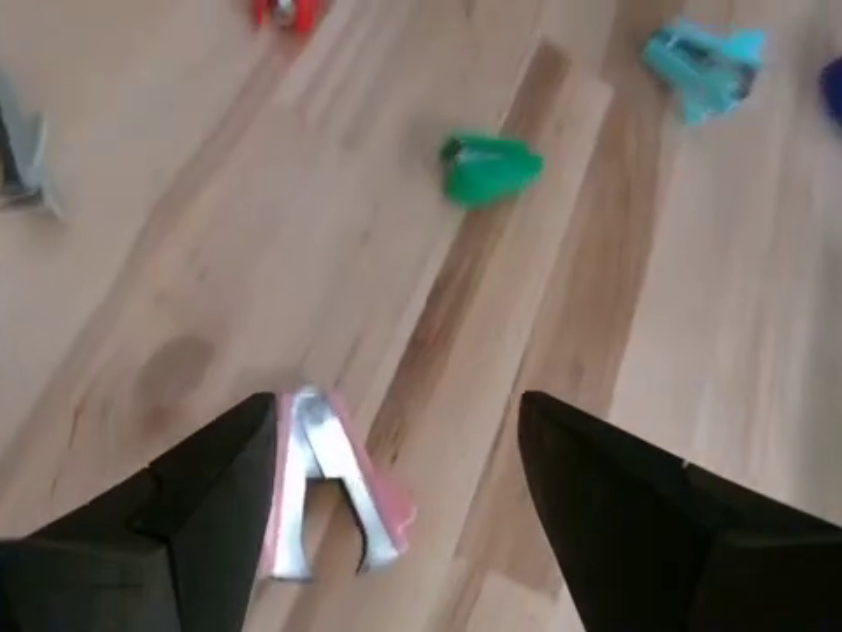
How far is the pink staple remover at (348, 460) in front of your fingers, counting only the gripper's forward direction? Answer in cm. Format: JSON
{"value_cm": 5.7}
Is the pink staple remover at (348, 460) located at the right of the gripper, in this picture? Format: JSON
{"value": false}
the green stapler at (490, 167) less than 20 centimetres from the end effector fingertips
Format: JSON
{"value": true}
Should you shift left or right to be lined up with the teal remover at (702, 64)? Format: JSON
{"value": "right"}
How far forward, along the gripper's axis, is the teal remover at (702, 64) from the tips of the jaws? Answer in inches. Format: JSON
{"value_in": 8.2}
